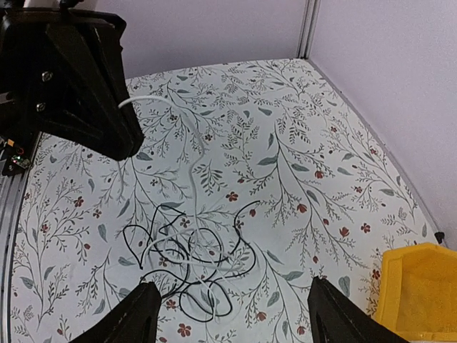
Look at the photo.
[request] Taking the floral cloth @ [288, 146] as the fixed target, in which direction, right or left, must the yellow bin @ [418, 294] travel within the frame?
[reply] Left.
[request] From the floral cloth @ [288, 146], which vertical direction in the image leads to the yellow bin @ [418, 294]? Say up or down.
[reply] Down.
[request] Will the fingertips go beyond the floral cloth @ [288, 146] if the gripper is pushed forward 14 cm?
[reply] No.
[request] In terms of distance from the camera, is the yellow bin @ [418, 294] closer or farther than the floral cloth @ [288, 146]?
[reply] Closer.
